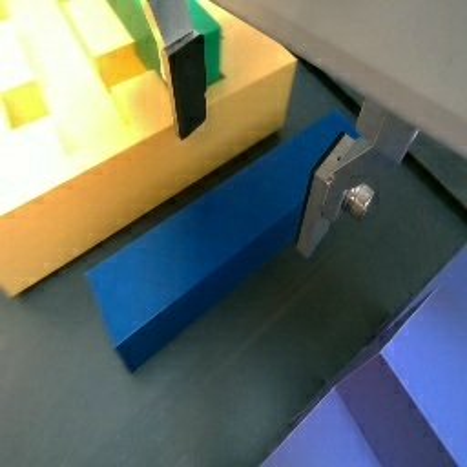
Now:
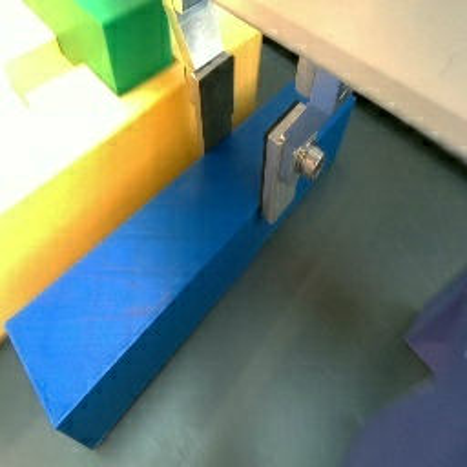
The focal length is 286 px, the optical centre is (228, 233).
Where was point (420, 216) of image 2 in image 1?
[413, 241]
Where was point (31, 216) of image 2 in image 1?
[110, 175]
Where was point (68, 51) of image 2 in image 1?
[143, 57]
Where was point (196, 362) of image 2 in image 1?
[209, 307]
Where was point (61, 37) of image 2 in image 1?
[138, 43]
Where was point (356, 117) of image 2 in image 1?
hidden
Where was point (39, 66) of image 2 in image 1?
[121, 64]
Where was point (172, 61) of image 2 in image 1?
[220, 77]
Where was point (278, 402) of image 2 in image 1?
[266, 351]
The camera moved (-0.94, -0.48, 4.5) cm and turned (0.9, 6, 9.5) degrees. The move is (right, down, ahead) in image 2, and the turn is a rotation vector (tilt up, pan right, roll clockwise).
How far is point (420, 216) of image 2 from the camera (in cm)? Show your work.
Match in image 1: (413, 241)
Lens distortion: small
With the camera's turn undone = (413, 241) rotated by (-0.9, -6, -9.5) degrees = (372, 218)
Parallax in x = 372 - 420 = -48 px
Pixels from centre = 372 - 228 = 144 px
Depth = (focal length × move right - pixels from centre × move ahead) / parallax = (286 × (-0.94) - 144 × 4.5) / (-48) = (-268.84 - 648) / (-48) = -916.84 / (-48) = 19.1 cm
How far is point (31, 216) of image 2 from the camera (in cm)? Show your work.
Match in image 1: (110, 175)
Lens distortion: small, but non-square pixels can throw off triangulation
Estimated depth ≈ 11.9 cm
